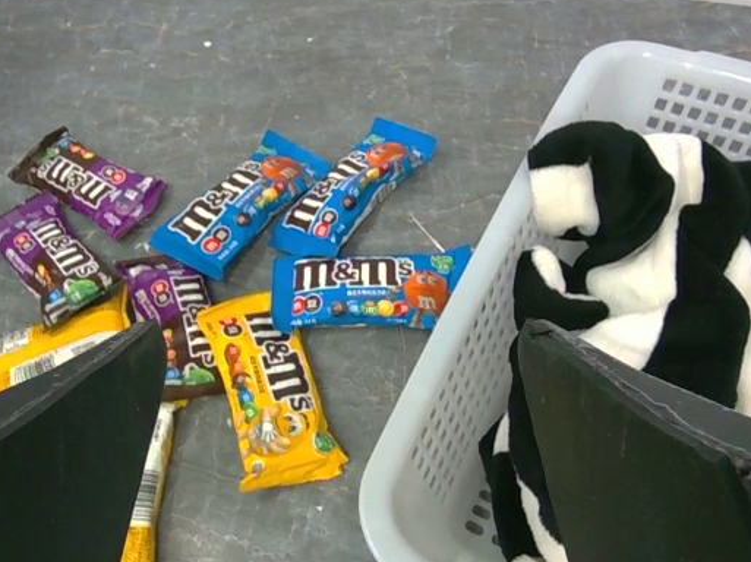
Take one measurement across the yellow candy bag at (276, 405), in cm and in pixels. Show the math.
Physical span ≈ 12.6 cm
Endpoints: (250, 296), (296, 484)
Span in pixels = √((296 - 250)² + (484 - 296)²) = 194 px
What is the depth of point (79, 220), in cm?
50.0
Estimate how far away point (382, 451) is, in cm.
27.9
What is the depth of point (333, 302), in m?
0.411
